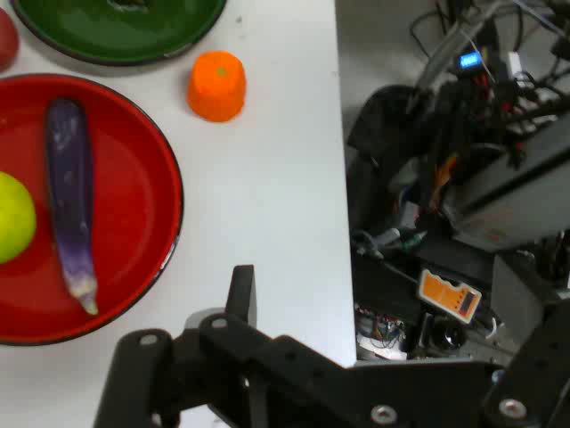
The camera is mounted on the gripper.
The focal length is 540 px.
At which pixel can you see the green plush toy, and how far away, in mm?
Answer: no green plush toy visible
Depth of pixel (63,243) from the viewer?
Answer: 463 mm
